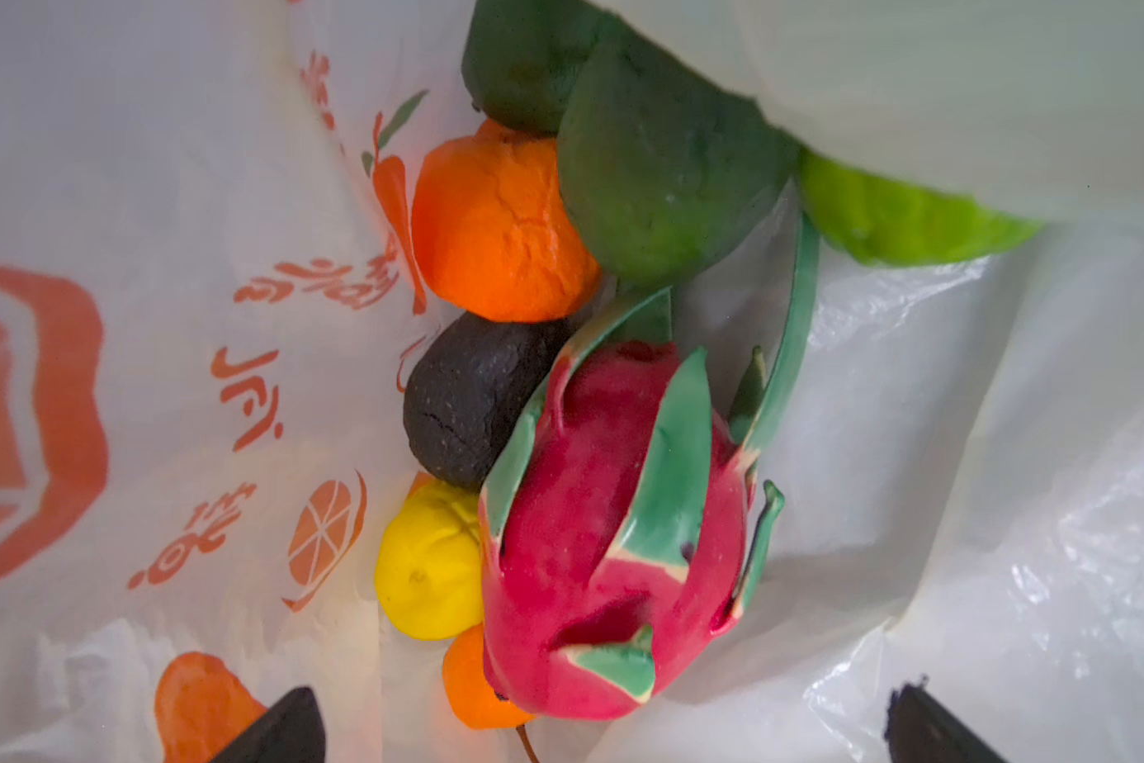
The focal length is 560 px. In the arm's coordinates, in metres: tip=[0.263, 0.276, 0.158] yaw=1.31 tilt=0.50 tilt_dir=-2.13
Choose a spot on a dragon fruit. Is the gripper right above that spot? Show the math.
Dragon fruit: at (621, 577)
Where the gripper would land: (739, 485)
Error right in the image ≈ -0.023 m
Error up in the image ≈ -0.014 m
Image right, in the arm's axes = (cos(yaw), sin(yaw)) = (cos(1.31), sin(1.31)) = (0.258, 0.966)
Image up, in the arm's axes = (-sin(yaw), cos(yaw)) = (-0.966, 0.258)
Move = error right * image right + error up * image up = -0.023 * (0.258, 0.966) + (-0.014) * (-0.966, 0.258) = (0.008, -0.026) m
Target = tip + move = (0.263, 0.276) + (0.008, -0.026) = (0.271, 0.250) m
Distance to move = sqrt(0.008^2 + (-0.026)^2) = 0.027 m
Lined up (within 0.02 m)? 0.027 >= 0.02, so no
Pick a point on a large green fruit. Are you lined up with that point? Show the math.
Large green fruit: at (527, 82)
Where the gripper would land: (739, 485)
Error right in the image ≈ -0.075 m
Error up in the image ≈ 0.109 m
Image right, in the arm's axes = (cos(yaw), sin(yaw)) = (cos(1.31), sin(1.31)) = (0.258, 0.966)
Image up, in the arm's axes = (-sin(yaw), cos(yaw)) = (-0.966, 0.258)
Move = error right * image right + error up * image up = -0.075 * (0.258, 0.966) + 0.109 * (-0.966, 0.258) = (-0.125, -0.044) m
Target = tip + move = (0.263, 0.276) + (-0.125, -0.044) = (0.138, 0.232) m
Distance to move = sqrt((-0.125)^2 + (-0.044)^2) = 0.133 m
Lined up (within 0.02 m)? 0.133 >= 0.02, so no
